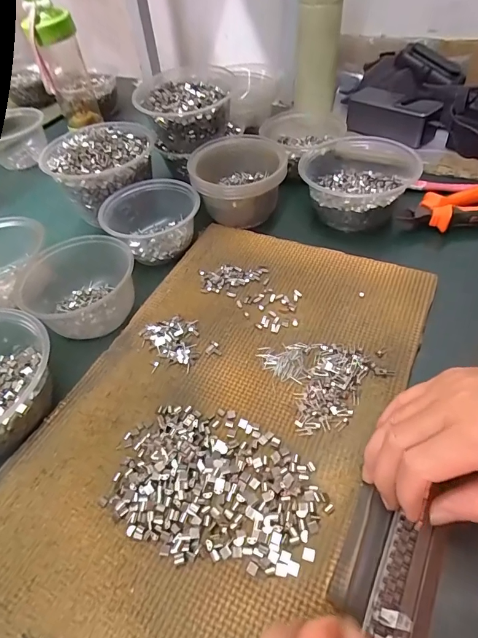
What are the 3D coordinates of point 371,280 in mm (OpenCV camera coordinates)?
(136, -39, 400)

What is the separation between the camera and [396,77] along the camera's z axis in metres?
0.593

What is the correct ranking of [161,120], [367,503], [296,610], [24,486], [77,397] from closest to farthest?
1. [296,610]
2. [367,503]
3. [24,486]
4. [77,397]
5. [161,120]

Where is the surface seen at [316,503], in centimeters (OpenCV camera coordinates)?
(5.3, 12.7, 26.7)

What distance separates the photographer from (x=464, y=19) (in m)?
0.643

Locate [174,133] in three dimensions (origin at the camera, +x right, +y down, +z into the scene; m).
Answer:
(-0.082, -0.237, 0.499)

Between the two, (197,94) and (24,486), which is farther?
(197,94)

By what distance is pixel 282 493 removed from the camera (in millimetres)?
271

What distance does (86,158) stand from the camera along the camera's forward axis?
0.482 m

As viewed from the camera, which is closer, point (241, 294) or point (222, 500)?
point (222, 500)

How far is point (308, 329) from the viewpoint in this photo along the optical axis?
0.370m

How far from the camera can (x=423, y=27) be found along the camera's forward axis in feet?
2.260

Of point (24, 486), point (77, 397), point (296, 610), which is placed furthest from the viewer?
point (77, 397)

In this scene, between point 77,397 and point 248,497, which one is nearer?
point 248,497

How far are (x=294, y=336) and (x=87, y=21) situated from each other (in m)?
0.991

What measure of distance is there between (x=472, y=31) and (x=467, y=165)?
1.044ft

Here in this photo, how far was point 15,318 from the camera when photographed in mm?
346

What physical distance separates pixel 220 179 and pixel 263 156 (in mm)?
66

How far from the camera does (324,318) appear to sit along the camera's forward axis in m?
0.376

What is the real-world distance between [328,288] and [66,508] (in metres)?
0.300

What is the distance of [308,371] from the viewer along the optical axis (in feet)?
1.101

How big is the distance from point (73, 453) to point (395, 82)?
659 mm
